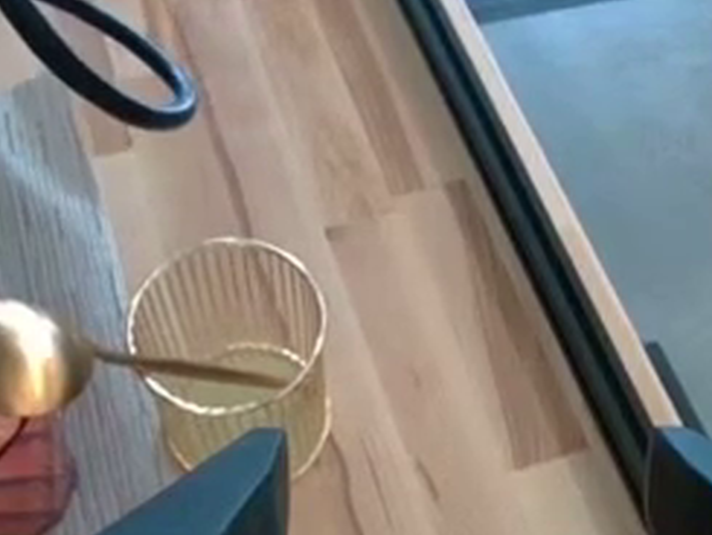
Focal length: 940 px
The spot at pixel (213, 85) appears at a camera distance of 23.1 in.
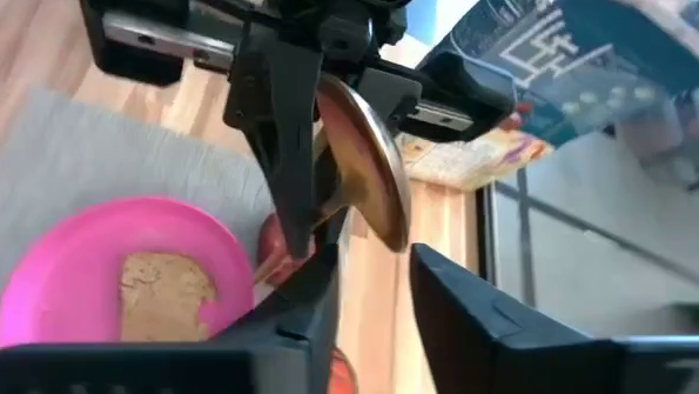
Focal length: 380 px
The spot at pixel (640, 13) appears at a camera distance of 11.4 in.
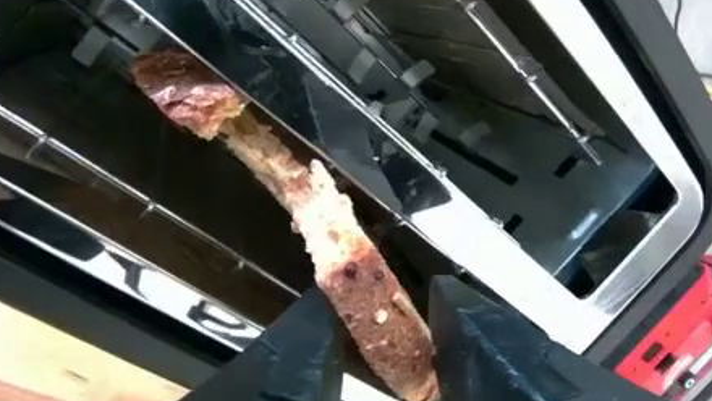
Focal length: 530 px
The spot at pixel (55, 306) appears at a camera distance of 3.9 in.
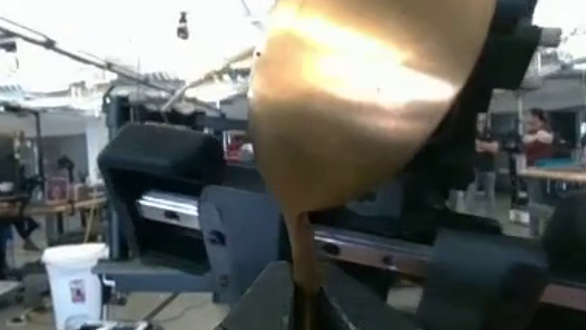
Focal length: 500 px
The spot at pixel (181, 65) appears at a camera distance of 199.8 in.
